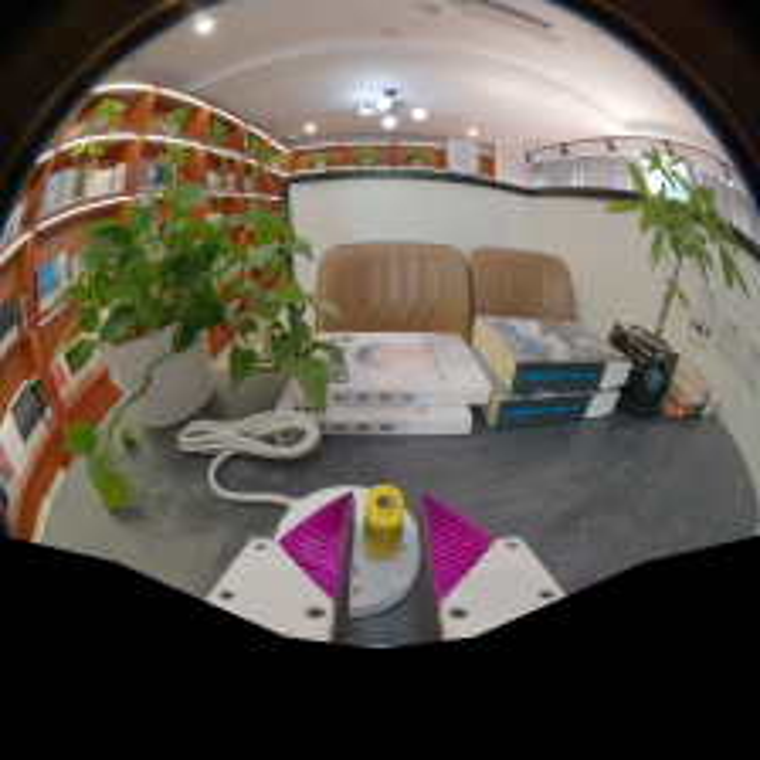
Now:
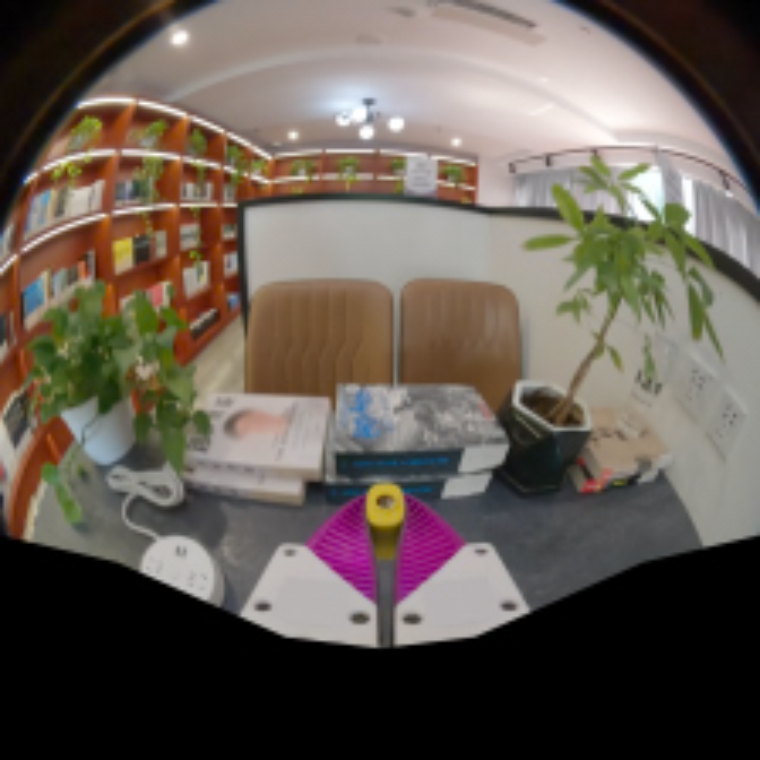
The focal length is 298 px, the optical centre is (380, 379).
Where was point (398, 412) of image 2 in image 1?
[544, 336]
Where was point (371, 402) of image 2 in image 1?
[516, 328]
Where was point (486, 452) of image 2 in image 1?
[618, 369]
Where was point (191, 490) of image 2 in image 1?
[323, 435]
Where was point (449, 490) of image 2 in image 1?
[593, 407]
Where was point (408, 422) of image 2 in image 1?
[558, 343]
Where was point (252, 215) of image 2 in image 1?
[297, 191]
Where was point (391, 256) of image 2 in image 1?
[440, 232]
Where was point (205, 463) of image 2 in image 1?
[346, 395]
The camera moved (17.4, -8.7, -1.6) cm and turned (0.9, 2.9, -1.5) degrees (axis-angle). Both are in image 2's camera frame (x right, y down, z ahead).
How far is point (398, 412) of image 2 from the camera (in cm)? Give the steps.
Match in image 1: (544, 336)
Lens distortion: too large to triangulate
Depth by eye ≈ 37.0 cm
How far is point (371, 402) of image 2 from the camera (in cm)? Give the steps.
Match in image 1: (516, 328)
Lens distortion: too large to triangulate
Depth by eye ≈ 38.5 cm
